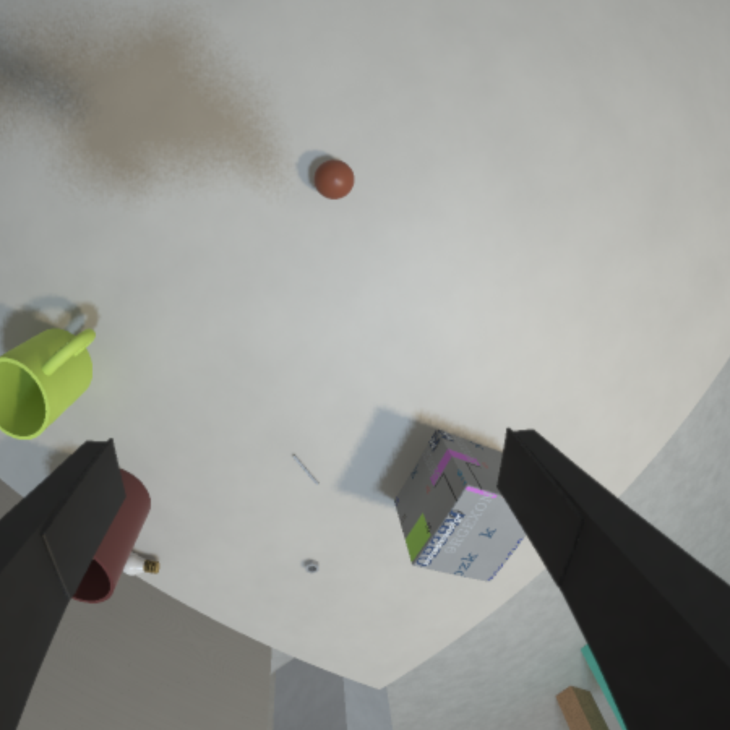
how far forward must the claw go to be level with the mug at x=21, y=393
In mm, please. No need to be exact. Return JSON. -> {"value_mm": 236}
how far forward must the claw go to be level with the ball
In mm, please. No need to be exact. Return JSON. -> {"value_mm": 239}
how far forward must the claw go to be level with the box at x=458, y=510
In mm, please. No need to be exact. Return JSON. -> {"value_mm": 178}
how far forward must the claw go to be level with the bulb
In mm, please. No need to be exact. Return JSON. -> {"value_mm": 250}
how far forward must the claw go to be level with the point at x=271, y=125
In mm, please. No need to be exact. Return JSON. -> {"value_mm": 268}
